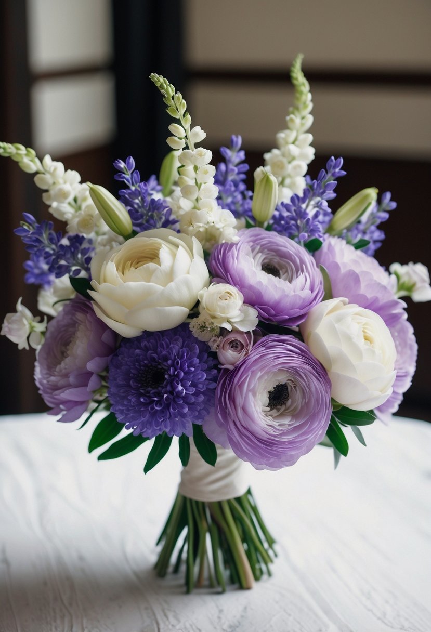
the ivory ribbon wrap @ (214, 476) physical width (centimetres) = 5
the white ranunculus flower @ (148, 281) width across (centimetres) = 8
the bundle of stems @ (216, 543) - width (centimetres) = 9
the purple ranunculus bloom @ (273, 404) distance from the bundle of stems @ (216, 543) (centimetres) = 15
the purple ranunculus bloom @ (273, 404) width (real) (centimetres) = 8
